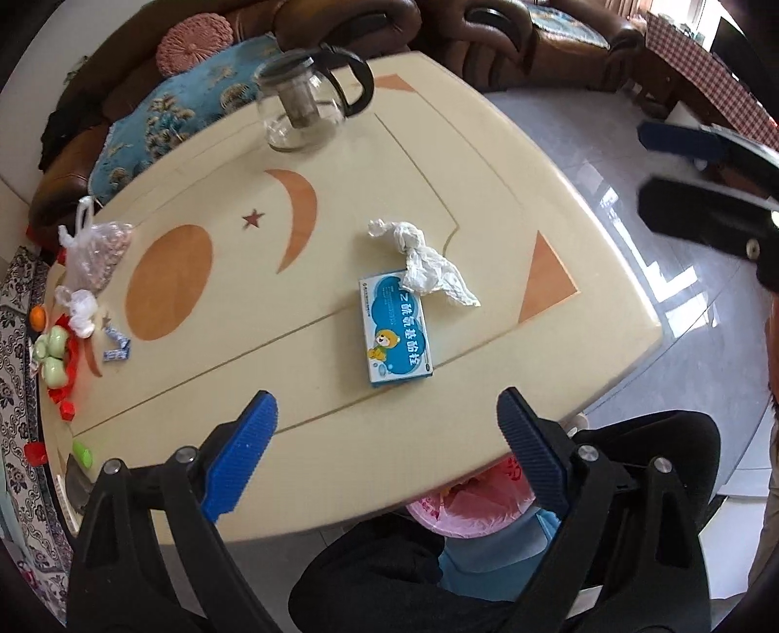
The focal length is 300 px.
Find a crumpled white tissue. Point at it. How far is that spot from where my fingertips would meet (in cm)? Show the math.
Where the fingertips would meet: pixel (389, 390), depth ~ 13.1 cm
Crumpled white tissue: pixel (424, 263), depth ~ 31.6 cm
Ahead = object depth - fingertip depth = 31.6 - 13.1 = 18.5 cm
Right of the fingertips ~ 3.7 cm
Down from the fingertips ~ -8.7 cm
Total distance = sqrt(ahead**2 + right**2 + down**2) = sqrt(18.5**2 + 3.7**2 + (-8.7)**2) = 20.8 cm
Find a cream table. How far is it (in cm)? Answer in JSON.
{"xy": [205, 390], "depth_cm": 31.8}
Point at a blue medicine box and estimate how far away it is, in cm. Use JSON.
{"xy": [396, 331], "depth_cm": 30.0}
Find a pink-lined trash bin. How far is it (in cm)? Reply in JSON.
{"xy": [468, 507], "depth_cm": 50.6}
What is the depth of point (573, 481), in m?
0.06
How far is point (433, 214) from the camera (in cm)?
36.8
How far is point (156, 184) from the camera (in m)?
0.46
